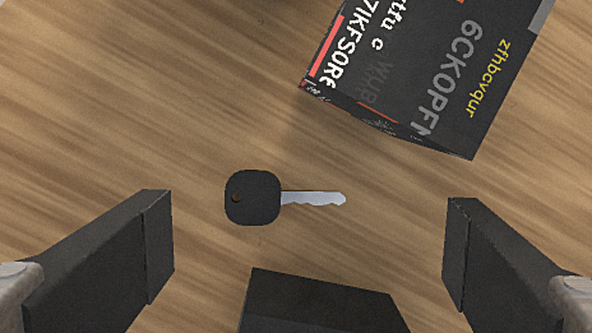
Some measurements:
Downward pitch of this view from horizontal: 81 degrees
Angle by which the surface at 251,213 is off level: 0 degrees
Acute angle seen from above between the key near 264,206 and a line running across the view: 2 degrees
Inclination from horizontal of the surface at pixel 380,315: 90 degrees
